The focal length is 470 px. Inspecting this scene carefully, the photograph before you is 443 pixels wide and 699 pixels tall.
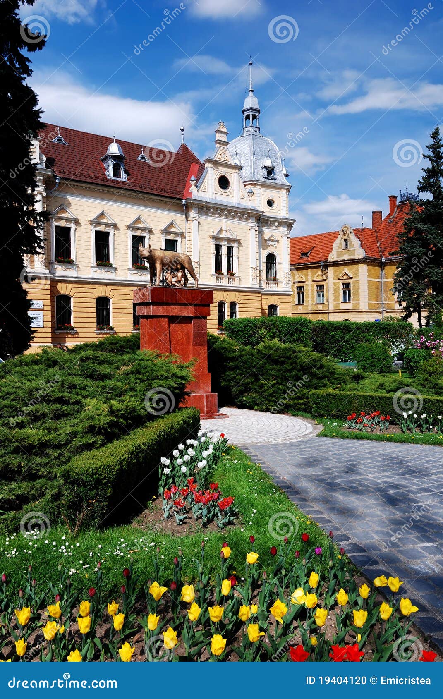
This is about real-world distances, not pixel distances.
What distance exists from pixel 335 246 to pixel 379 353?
26757 millimetres

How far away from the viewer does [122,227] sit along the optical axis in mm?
29875

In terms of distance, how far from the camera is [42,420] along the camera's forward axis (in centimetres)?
638

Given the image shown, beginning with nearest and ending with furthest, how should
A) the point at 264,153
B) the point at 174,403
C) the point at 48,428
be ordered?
the point at 48,428 < the point at 174,403 < the point at 264,153

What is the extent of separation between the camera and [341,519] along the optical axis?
5.83 m

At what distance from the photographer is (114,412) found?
6570 millimetres

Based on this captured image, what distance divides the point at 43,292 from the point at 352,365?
1795cm

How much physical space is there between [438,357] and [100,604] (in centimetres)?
1394

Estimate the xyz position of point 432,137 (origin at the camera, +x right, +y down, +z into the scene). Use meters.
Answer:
(14.84, -14.94, 33.22)

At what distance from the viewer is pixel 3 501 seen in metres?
5.27

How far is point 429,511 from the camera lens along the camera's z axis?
607cm

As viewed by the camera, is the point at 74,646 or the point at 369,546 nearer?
the point at 74,646

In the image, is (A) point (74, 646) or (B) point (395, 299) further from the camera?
(B) point (395, 299)

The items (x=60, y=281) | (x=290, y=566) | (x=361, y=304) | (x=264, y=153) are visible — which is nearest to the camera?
(x=290, y=566)

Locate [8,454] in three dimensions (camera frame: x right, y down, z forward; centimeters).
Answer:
(-253, 125, 559)

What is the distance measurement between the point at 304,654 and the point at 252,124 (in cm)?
4135

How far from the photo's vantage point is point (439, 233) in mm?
34000

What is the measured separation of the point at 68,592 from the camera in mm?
3594

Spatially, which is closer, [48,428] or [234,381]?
[48,428]

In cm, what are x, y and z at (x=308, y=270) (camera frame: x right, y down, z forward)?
(949, -857, 5125)

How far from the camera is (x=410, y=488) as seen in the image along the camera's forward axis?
698cm

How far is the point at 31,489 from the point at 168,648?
9.88ft

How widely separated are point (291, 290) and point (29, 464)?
34.1 m
